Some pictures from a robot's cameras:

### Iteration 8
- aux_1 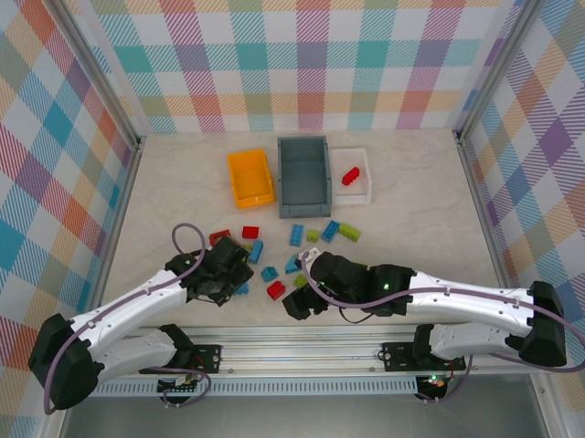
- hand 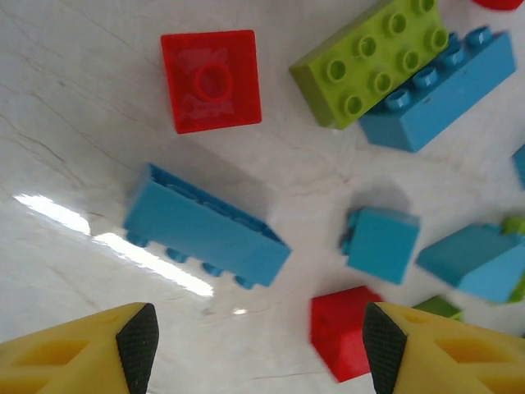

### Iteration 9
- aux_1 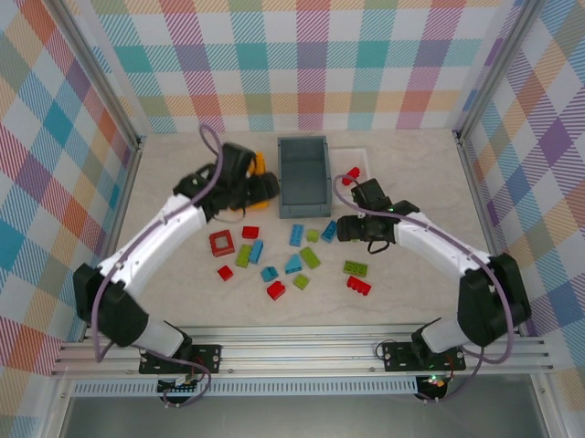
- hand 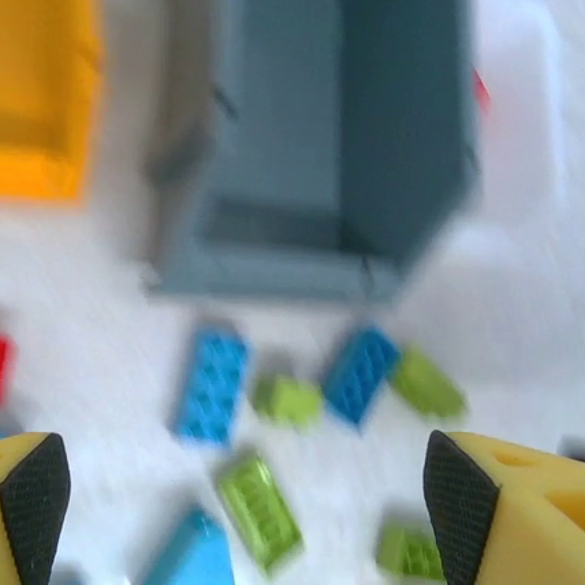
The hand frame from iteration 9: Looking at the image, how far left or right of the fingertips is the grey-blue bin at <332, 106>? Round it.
Right by 0.07 m
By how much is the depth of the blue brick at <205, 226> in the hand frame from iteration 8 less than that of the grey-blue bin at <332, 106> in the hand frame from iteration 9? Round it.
0.27 m
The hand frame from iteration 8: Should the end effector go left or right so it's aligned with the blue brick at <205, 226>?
Left
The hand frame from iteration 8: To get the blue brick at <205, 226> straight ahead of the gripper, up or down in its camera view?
Up
